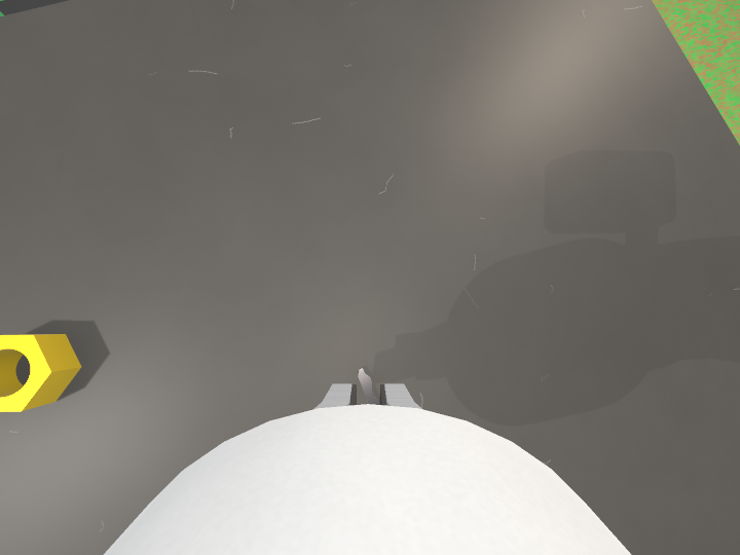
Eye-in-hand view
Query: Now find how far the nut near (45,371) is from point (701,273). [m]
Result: 0.372 m
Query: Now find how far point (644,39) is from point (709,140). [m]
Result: 0.088 m
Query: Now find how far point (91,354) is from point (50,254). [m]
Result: 0.056 m
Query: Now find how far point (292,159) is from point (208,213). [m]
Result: 0.056 m
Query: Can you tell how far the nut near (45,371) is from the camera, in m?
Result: 0.136 m
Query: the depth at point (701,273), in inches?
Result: 8.1 in
